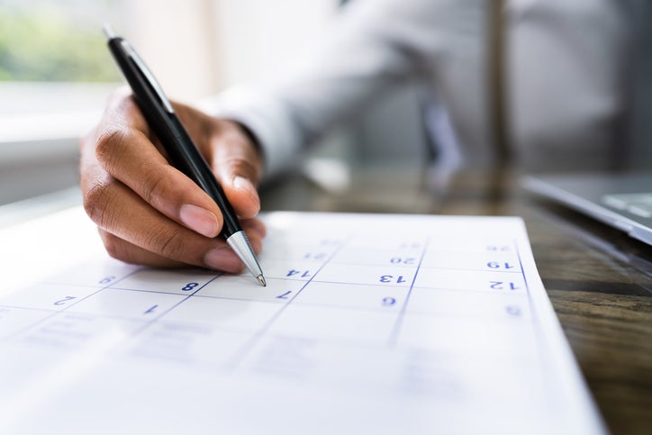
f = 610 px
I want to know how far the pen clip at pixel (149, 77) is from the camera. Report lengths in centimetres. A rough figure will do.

The estimated depth of the pen clip at pixel (149, 77) from the camera is 28 cm.

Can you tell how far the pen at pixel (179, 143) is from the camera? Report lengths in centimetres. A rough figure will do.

From the lens, the pen at pixel (179, 143) is about 25 cm away.

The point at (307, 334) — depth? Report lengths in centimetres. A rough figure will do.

The photo places the point at (307, 334) at a depth of 19 cm.

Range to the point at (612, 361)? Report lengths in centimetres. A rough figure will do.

The camera is separated from the point at (612, 361) by 18 cm.

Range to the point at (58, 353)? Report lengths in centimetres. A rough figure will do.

The point at (58, 353) is at a depth of 18 cm.

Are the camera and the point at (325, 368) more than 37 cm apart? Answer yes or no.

No.

